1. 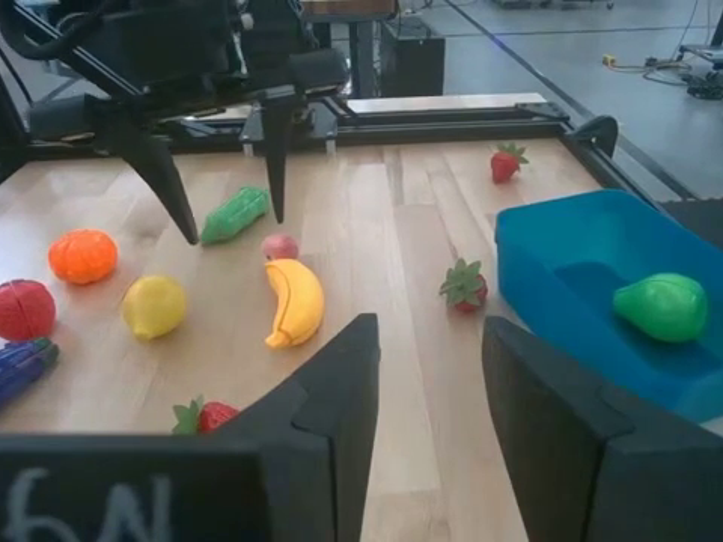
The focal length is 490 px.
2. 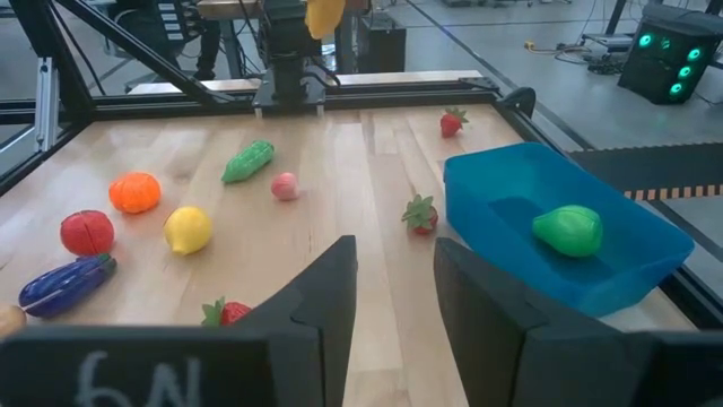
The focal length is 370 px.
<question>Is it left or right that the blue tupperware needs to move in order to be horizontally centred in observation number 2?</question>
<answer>left</answer>
